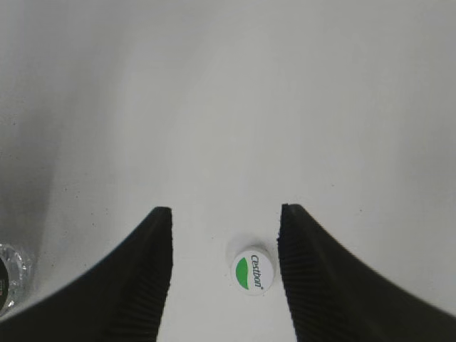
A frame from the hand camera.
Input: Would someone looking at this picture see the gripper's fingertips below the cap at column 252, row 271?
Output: No.
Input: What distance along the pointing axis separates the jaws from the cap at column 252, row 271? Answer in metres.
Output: Along where the gripper points, the separation between its tips and the cap at column 252, row 271 is 0.089 meters.
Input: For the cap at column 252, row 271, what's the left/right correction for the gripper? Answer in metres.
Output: The lateral move that lines the hand up with the cap at column 252, row 271 is 0.020 meters to the right.
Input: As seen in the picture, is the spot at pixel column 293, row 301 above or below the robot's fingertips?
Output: The spot at pixel column 293, row 301 appears below the robot's fingertips in the picture.
